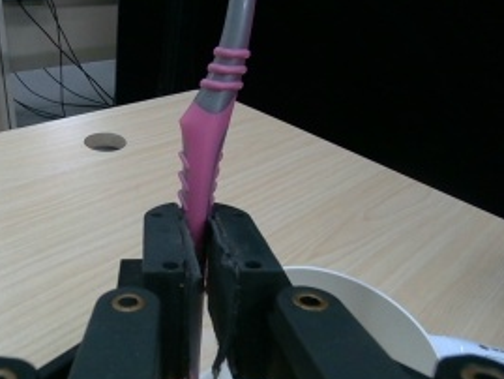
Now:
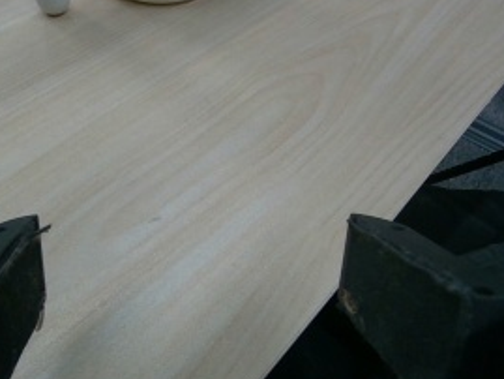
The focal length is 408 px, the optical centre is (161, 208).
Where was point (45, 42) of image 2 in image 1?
out of view
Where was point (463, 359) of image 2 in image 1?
on the gripper
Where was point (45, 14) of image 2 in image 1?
out of view
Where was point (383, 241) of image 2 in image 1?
on the gripper
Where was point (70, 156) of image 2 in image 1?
out of view
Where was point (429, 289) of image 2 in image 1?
on the gripper
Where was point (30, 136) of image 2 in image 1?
out of view
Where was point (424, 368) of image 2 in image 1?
on the gripper
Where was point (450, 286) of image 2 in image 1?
on the gripper
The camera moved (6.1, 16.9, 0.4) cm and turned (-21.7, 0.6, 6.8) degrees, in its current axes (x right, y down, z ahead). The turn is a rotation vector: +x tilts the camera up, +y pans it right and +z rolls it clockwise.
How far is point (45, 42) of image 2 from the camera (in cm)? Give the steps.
In image 1: out of view, so can't triangulate
Depth ≈ 19.7 cm
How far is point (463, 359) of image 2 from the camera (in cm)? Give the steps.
In image 1: it moves with the camera, so can't triangulate
Depth ≈ 6.4 cm
